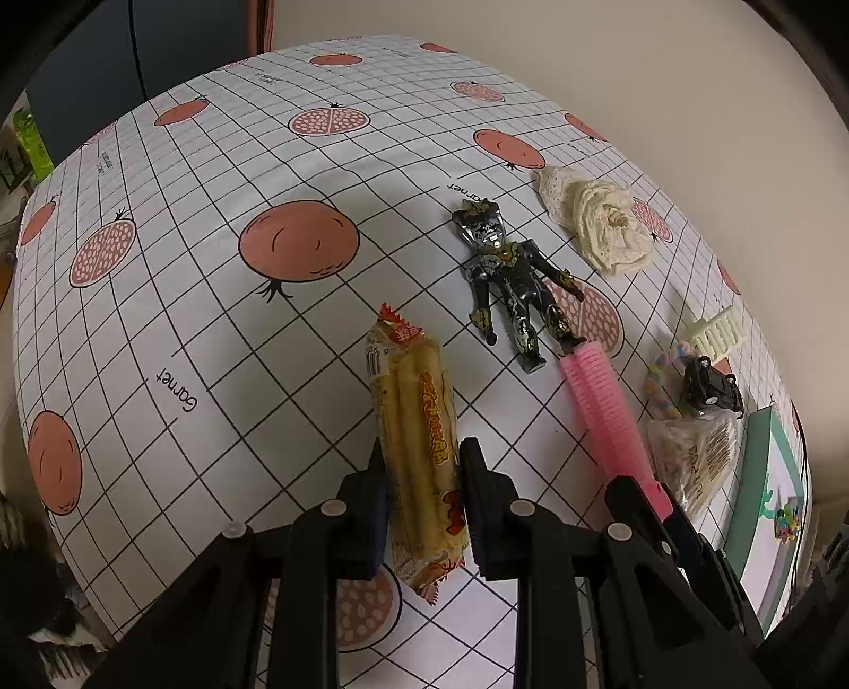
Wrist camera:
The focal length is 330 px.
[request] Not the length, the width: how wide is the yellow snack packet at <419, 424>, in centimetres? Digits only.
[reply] 2.4
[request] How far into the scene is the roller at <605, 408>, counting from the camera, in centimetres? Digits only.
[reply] 14.5
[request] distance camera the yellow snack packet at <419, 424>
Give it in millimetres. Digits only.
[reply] 102
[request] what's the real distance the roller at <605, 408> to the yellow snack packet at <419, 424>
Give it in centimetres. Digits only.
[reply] 10.2
